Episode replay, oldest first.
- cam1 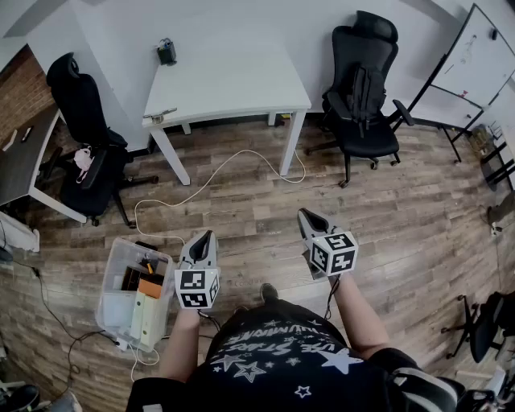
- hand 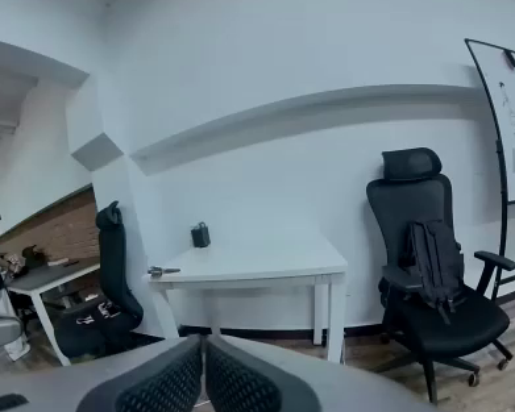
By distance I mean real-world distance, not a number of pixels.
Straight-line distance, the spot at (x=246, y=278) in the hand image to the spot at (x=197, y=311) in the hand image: 1.13 m.
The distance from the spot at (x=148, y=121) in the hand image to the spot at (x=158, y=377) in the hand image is 1.67 m.
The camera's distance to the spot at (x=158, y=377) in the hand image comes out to 0.06 m.
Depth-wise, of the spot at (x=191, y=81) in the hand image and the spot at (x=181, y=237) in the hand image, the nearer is the spot at (x=191, y=81) in the hand image.
